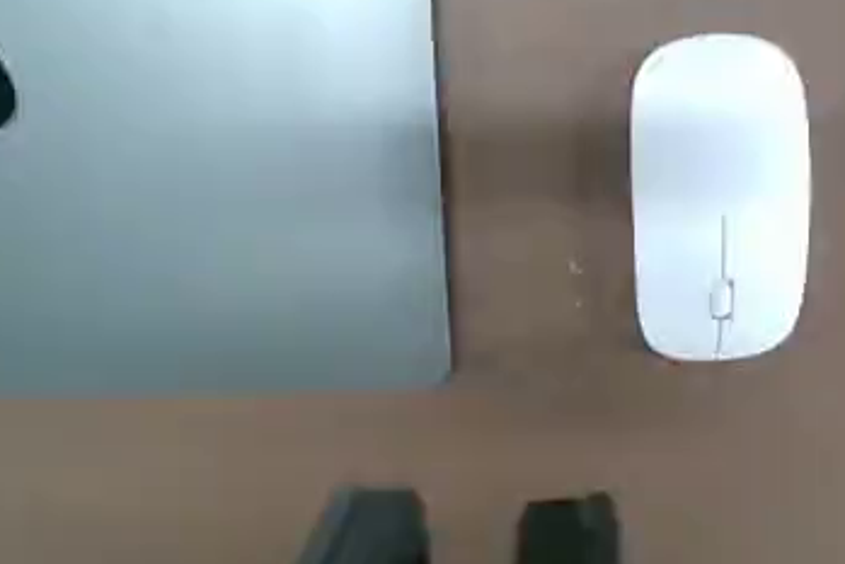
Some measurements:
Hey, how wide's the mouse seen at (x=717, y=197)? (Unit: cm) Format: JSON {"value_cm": 6.0}
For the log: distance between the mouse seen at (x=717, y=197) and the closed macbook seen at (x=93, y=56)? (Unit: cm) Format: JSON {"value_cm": 20.9}
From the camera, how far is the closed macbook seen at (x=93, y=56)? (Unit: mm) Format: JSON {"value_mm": 302}
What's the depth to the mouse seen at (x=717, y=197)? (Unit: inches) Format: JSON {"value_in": 12.3}
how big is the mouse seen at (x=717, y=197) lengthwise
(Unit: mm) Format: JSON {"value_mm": 111}
